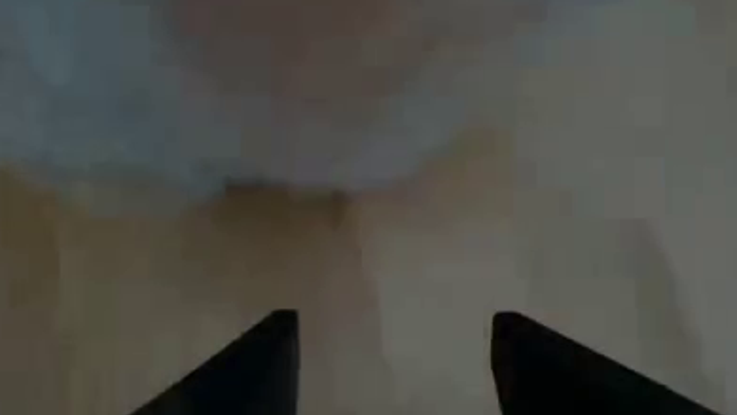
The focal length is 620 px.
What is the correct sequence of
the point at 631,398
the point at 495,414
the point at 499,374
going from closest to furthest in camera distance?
the point at 631,398 < the point at 499,374 < the point at 495,414

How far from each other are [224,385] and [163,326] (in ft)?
0.370

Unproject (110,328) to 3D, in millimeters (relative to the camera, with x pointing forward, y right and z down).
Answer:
(176, -76, 36)

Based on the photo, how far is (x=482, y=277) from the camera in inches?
7.55

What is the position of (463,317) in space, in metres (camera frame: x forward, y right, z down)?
(0.186, 0.028, 0.033)

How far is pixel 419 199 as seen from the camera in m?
0.202

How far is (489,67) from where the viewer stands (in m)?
0.228

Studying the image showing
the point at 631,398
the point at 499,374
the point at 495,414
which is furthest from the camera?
the point at 495,414

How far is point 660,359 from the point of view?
183 mm

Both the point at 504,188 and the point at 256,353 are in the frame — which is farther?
the point at 504,188

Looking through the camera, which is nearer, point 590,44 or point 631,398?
point 631,398

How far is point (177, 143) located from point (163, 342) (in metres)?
0.069

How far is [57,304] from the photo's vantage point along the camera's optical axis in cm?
17.8

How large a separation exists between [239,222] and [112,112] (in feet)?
0.213

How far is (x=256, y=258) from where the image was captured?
0.620 ft

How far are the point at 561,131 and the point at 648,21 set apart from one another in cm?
6.5

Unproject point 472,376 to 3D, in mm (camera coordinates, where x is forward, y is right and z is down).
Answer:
(178, 30, 49)

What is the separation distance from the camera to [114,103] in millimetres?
214

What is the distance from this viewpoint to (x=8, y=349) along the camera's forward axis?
0.560 feet

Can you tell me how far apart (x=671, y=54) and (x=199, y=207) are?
181 millimetres

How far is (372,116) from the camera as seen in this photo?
21.7 cm

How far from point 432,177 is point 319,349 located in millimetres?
69

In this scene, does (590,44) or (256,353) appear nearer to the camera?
(256,353)
